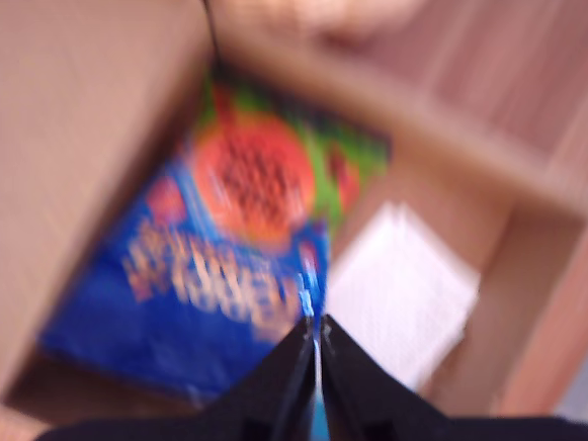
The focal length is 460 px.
- how far away is the point at (403, 155) from the camera in this shot
In meters, please.
- 0.262 m
- Depth order question: does the point at (10, 410) come after the point at (571, 400) going away from the camera? Reply YES or NO.
- NO
- Is the gap between the camera and the point at (322, 107) smaller than 0.4 m? Reply YES or NO.
- YES
- Checking: how far is the point at (68, 257) from my camera right now? In meters, please.
- 0.195 m
- What is the true 3D distance from the point at (10, 410) to the point at (68, 257)? In meters, please.
- 0.074 m
- Can you estimate how far the point at (551, 367) is from the point at (571, 400)? In meters, please.
- 0.026 m
- distance from the point at (322, 107) to the point at (2, 161)? In meters, please.
- 0.144 m
- The point at (551, 367): less than 0.2 m from camera? Reply YES or NO.
- NO
